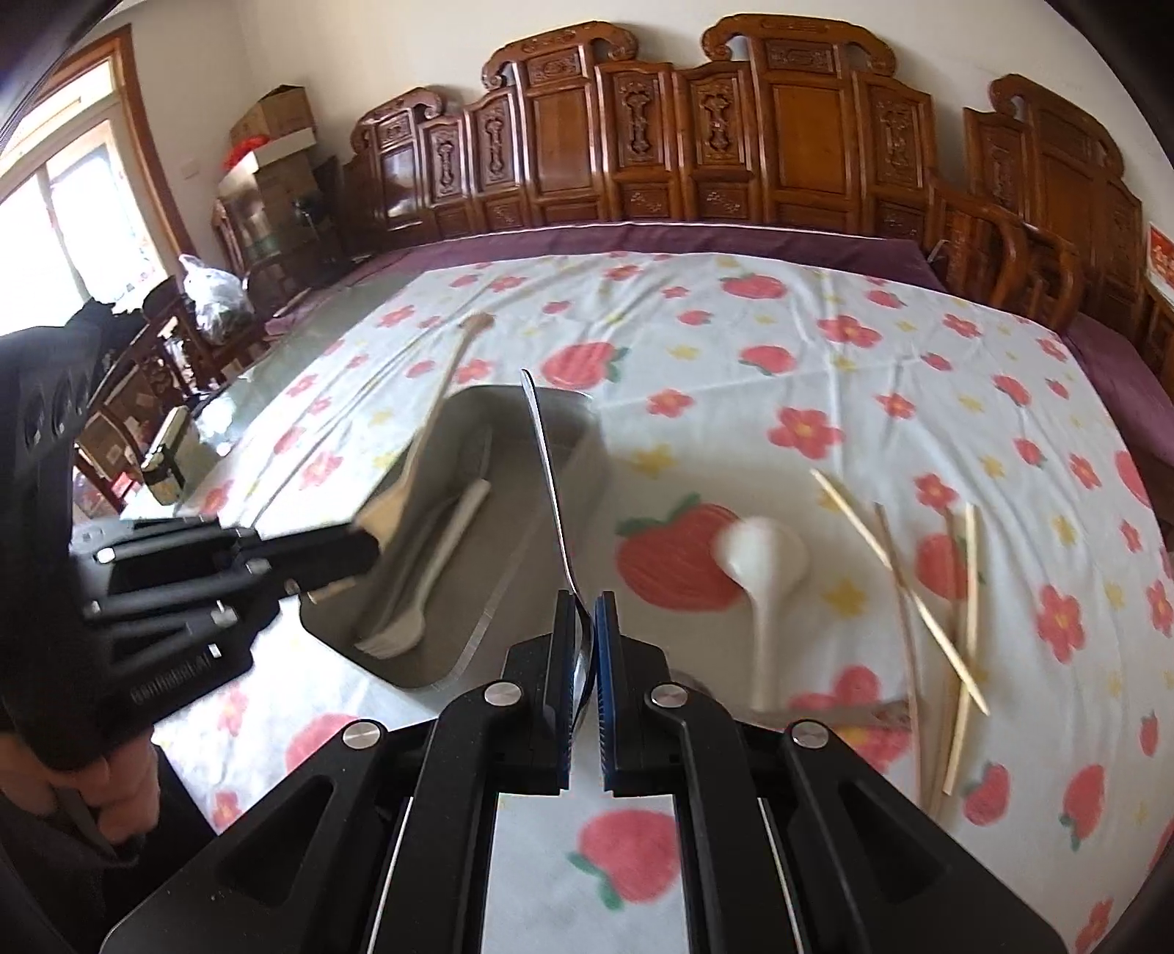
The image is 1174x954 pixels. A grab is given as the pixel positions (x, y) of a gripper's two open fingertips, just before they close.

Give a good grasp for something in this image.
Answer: [[731, 608], [791, 524]]

